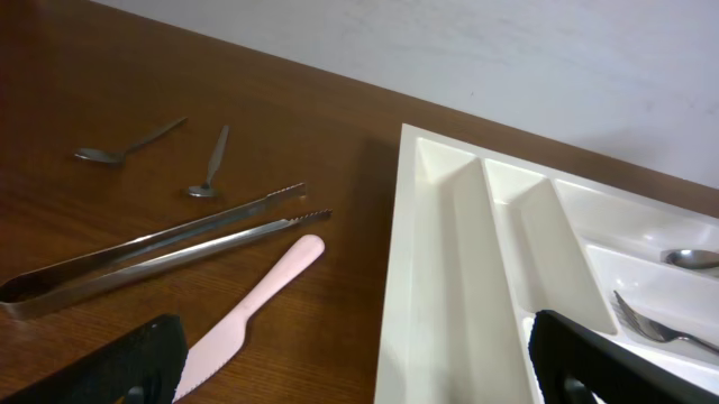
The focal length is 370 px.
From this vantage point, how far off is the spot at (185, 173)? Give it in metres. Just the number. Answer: 0.335
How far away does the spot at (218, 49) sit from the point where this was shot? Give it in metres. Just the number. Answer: 0.546
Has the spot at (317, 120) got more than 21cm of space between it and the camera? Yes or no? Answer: Yes
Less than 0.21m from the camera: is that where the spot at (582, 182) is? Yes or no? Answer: No
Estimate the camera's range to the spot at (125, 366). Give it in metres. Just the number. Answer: 0.072
